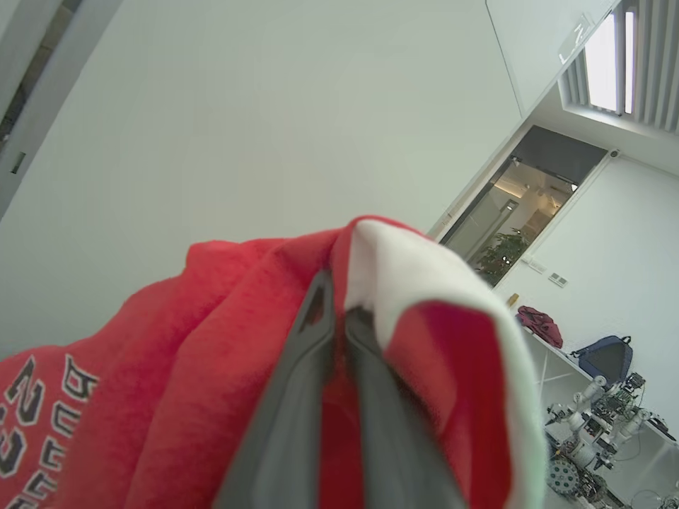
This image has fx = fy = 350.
> Where along the depth axis is the spot at pixel (421, 202), counting from the camera in m?
1.05 m
> Where along the depth axis is the spot at pixel (560, 481), counting from the camera in m?
2.44 m
> Where along the depth axis is the spot at pixel (610, 414), counting from the camera in m?
2.59 m
> Where along the depth axis is the spot at pixel (538, 249), counting from the camera in m?
3.88 m
